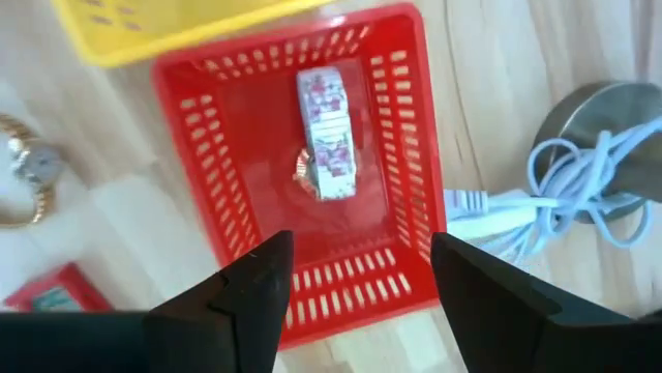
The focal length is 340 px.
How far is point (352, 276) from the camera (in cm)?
21.3
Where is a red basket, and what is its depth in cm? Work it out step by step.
Pixel: (226, 81)
Endpoints: (283, 29), (348, 330)
Span in the image = sqrt((348 - 283)^2 + (330 - 29)^2) = 308 px
Physical span: about 15.0 cm
Distance = focal length * physical span / span in the image = 340 * 15.0 / 308 = 16.6 cm
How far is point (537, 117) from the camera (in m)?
0.23
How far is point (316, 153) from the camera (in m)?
0.17
